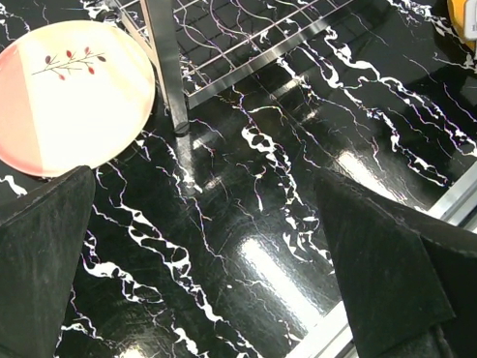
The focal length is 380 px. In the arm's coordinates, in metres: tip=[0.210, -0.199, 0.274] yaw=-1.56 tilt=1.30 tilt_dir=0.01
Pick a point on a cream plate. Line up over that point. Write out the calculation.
Cream plate: pixel (68, 92)
Where the gripper would land: (205, 255)
Gap right in the picture ≈ -0.169 m
Gap up in the picture ≈ 0.185 m
Picture right, in the arm's axes = (cos(yaw), sin(yaw)) = (cos(-1.56), sin(-1.56)) = (0.011, -1.000)
Picture up, in the arm's axes = (-sin(yaw), cos(yaw)) = (1.000, 0.011)
Move = gap right × picture right + gap up × picture up = -0.169 × (0.011, -1.000) + 0.185 × (1.000, 0.011) = (0.183, 0.171) m
Target = tip + move = (0.210, -0.199) + (0.183, 0.171) = (0.393, -0.028) m
Distance to move = √(0.183² + 0.171²) = 0.250 m
Lined up to begin with (within 0.02 m)? 0.250 ≥ 0.02, so no
